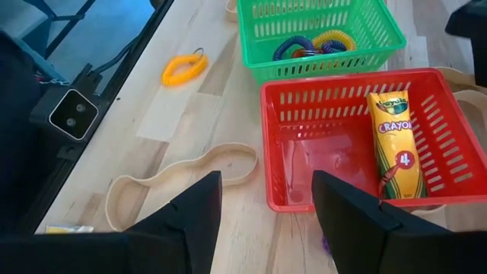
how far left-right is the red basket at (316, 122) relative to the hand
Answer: right: 6.0 centimeters
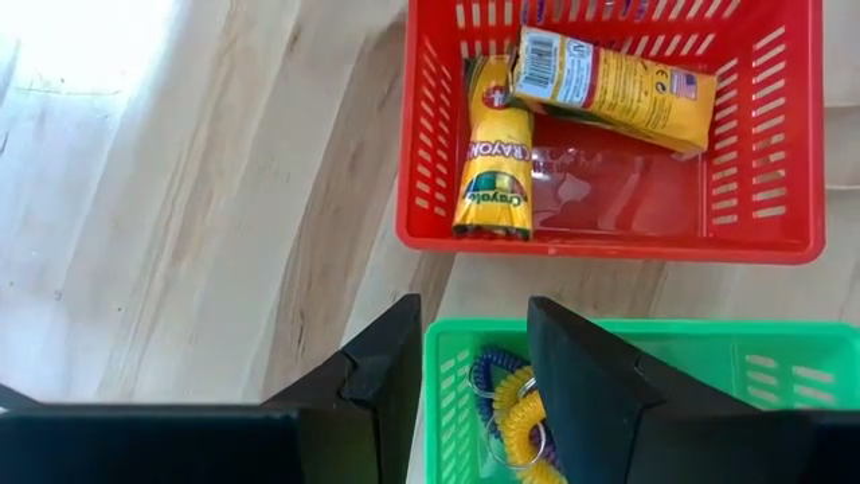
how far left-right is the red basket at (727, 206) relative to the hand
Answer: right: 12.1 centimeters
